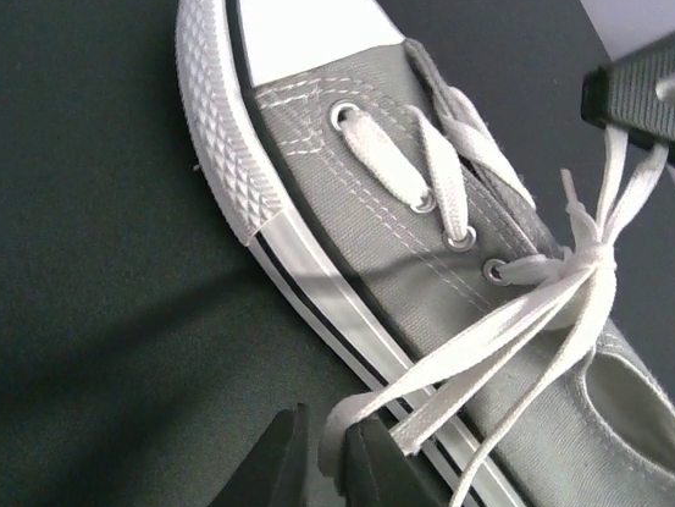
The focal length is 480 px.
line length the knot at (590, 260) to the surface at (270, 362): 91 mm.
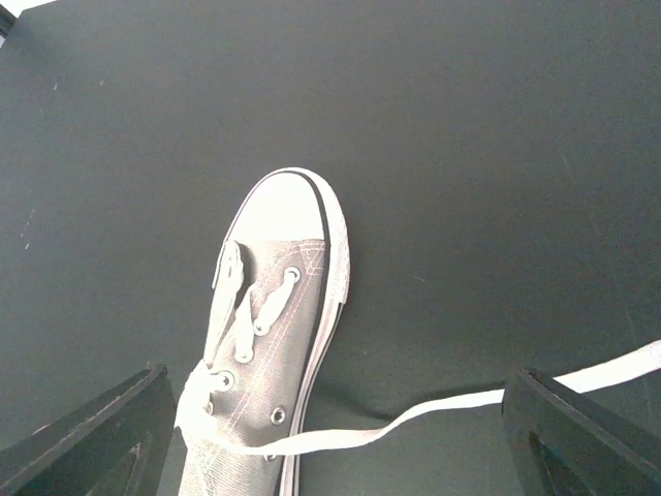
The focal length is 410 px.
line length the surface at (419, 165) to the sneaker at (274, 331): 151 mm.
